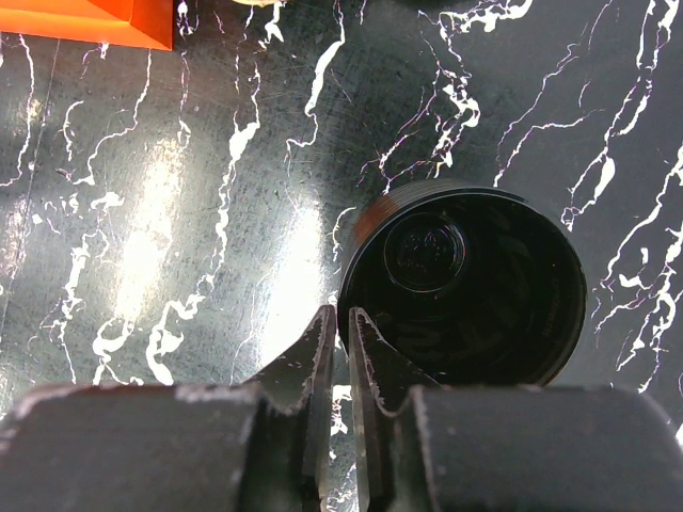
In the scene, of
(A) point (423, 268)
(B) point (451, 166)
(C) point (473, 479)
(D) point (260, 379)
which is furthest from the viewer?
(B) point (451, 166)

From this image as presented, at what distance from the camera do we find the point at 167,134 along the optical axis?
0.27 meters

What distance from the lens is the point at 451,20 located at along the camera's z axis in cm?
25.6

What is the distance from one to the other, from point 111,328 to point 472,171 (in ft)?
0.92

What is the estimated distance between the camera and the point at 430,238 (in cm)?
24.5

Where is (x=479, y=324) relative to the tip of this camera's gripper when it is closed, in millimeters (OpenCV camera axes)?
(68, 12, 56)

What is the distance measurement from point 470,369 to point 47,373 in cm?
31.6

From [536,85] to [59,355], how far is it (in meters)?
0.39

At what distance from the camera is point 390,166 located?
277mm

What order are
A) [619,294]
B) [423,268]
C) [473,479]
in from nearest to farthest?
1. [473,479]
2. [423,268]
3. [619,294]

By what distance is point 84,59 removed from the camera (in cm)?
26.3

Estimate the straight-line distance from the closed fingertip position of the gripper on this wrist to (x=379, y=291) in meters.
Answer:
0.09

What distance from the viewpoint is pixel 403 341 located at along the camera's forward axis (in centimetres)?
20.6

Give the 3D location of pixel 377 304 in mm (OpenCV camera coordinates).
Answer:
(17, 24, 228)

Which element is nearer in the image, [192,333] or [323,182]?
[323,182]

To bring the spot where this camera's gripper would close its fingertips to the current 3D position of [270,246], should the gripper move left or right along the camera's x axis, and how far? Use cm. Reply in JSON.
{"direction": "left", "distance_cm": 5.0}

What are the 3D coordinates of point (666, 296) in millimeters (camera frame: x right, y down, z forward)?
(230, 25, 297)

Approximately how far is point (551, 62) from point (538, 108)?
0.03 metres

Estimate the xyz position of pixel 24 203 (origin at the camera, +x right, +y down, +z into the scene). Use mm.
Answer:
(-222, -40, 285)

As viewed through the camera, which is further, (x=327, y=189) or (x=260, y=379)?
(x=327, y=189)

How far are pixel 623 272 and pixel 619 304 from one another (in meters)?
0.02

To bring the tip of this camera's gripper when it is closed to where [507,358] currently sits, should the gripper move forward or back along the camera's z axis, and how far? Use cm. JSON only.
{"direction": "forward", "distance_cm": 2.9}

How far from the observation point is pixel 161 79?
0.870 feet

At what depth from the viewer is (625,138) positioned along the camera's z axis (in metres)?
0.27

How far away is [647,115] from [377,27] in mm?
183

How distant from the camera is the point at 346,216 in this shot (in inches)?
11.24
